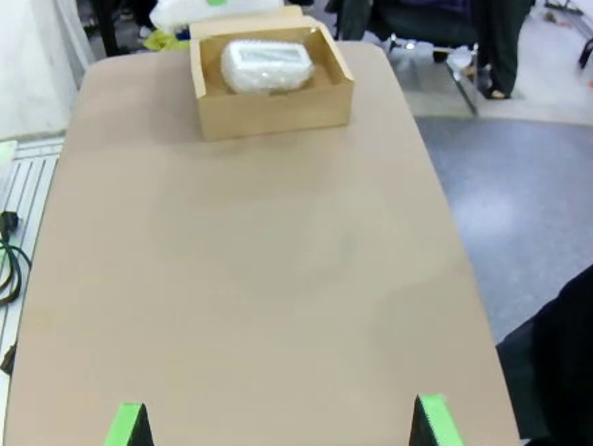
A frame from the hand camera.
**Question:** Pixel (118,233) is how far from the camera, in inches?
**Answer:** 25.7 inches

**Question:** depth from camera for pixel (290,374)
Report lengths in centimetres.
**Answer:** 53.7 centimetres

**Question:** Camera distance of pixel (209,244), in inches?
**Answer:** 25.5 inches

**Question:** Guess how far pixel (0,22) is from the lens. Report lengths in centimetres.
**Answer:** 155.6 centimetres

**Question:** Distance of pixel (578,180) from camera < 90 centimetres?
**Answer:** no

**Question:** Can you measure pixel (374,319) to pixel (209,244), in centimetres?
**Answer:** 23.6 centimetres

